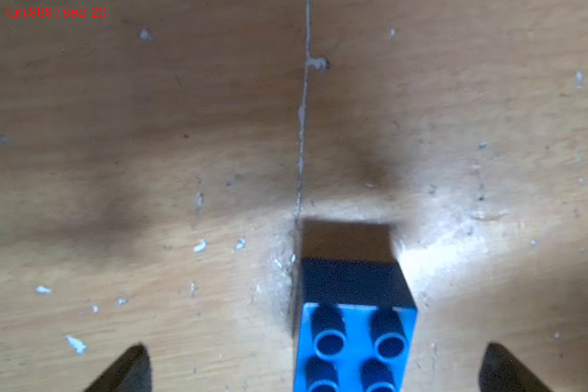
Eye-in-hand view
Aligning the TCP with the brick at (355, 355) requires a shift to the right.
